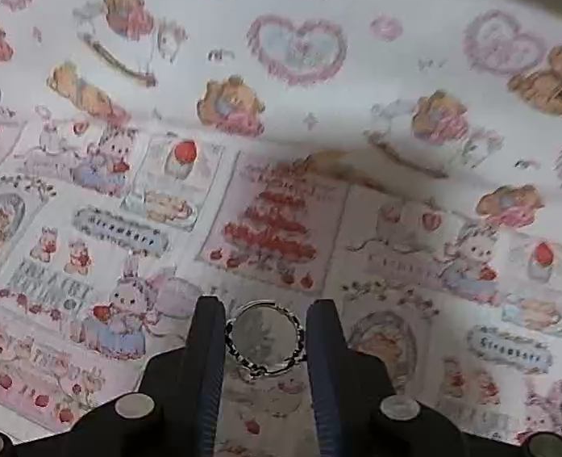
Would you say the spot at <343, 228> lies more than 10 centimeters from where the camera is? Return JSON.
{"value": true}
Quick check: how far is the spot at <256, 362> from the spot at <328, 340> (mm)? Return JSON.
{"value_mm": 78}
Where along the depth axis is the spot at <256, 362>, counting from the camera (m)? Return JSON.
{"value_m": 0.177}
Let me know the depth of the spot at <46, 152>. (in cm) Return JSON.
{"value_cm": 23.2}
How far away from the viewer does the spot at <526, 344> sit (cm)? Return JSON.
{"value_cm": 19.5}
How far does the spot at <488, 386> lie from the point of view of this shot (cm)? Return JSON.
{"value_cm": 18.3}
